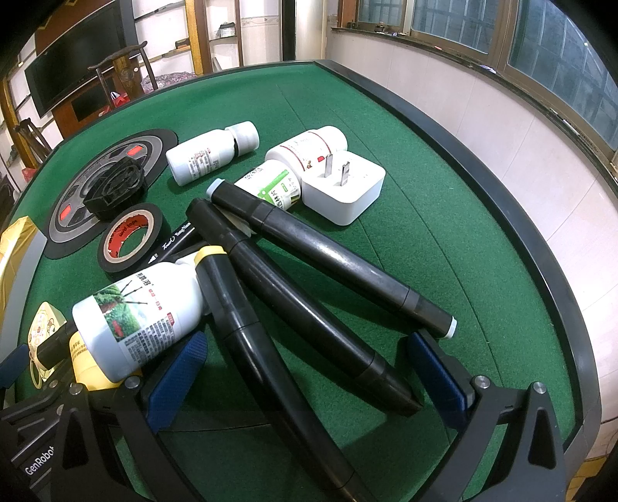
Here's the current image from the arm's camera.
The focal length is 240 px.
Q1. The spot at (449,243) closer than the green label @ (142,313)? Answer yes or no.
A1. No

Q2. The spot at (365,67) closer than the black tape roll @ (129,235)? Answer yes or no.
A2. No

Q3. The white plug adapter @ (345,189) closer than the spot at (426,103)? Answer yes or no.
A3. Yes

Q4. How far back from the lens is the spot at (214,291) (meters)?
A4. 0.079 m

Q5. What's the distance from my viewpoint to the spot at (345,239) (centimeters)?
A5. 14.5 cm

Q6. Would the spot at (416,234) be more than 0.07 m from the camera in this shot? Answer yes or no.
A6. Yes

